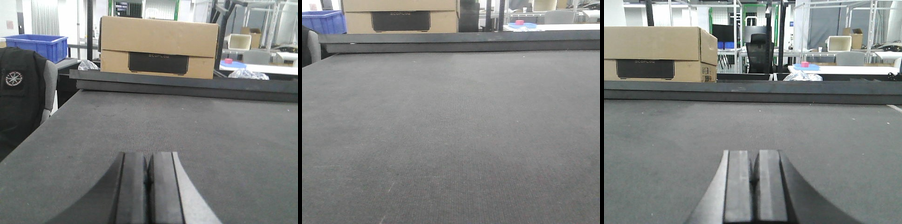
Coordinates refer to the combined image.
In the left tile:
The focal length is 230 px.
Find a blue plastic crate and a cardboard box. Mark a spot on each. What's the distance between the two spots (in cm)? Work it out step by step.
Blue plastic crate: at (37, 44), depth ≈ 152.0 cm
Cardboard box: at (159, 46), depth ≈ 91.7 cm
Offset across the image ≈ 77.1 cm
Depth offset = 152.0 - 91.7 = 60.3 cm
Distance = sqrt(offset across the image^2 + depth offset^2) = sqrt(77.1^2 + 60.3^2) = 97.9 cm
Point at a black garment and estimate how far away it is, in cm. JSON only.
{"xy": [16, 88], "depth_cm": 103.2}
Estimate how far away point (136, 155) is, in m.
0.103
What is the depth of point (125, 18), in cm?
91.6
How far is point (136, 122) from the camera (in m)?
0.641
